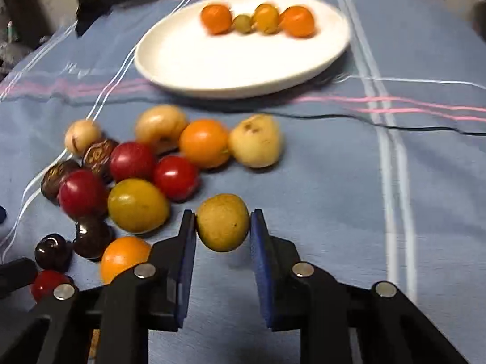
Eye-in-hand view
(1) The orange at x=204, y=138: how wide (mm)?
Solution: 37 mm
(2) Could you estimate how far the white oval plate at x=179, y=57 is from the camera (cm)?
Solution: 33.1 cm
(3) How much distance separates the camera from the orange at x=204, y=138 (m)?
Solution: 0.199 m
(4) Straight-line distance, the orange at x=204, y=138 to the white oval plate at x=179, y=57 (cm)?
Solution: 17.5 cm
